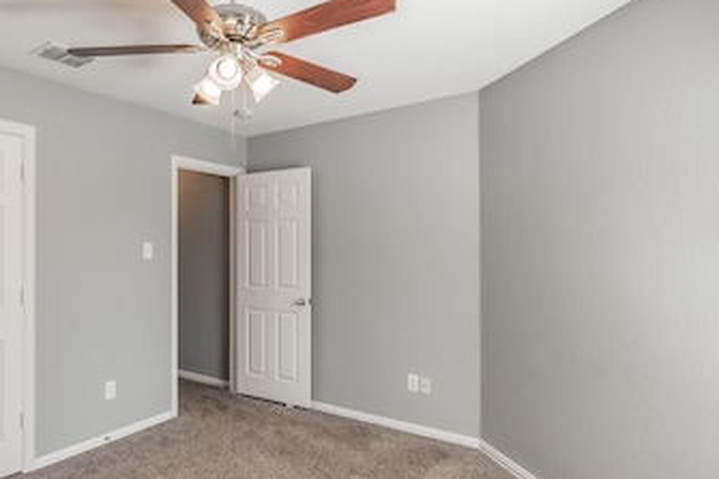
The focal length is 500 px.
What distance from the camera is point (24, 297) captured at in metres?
2.59

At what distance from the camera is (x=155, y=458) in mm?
2875

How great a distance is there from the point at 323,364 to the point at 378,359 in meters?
0.50

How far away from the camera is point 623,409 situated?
233 centimetres

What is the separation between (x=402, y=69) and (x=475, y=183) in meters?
0.93

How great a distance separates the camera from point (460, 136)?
140 inches

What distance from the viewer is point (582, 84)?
2.62m

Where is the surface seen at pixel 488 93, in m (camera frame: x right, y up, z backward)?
(0.76, 0.91, -3.40)

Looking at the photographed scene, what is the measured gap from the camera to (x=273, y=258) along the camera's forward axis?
4.08 m

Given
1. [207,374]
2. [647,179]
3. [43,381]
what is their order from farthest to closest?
[207,374]
[43,381]
[647,179]

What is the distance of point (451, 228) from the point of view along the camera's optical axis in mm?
3562

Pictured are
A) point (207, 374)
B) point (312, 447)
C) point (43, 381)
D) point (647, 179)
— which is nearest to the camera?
point (647, 179)

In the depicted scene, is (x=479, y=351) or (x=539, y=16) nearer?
(x=539, y=16)

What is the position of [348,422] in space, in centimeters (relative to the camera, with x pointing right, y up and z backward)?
(-12, -139, -378)

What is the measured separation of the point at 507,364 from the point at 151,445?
91.1 inches

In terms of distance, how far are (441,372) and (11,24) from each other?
3.22m

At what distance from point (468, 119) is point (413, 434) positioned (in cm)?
220

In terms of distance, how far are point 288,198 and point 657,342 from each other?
2.64 meters

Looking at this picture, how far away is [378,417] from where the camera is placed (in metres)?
3.77

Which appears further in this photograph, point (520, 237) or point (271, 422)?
point (271, 422)

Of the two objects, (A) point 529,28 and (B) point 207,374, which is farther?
(B) point 207,374

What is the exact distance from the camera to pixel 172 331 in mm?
3567

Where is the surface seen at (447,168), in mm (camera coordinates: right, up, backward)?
(547, 474, -3590)
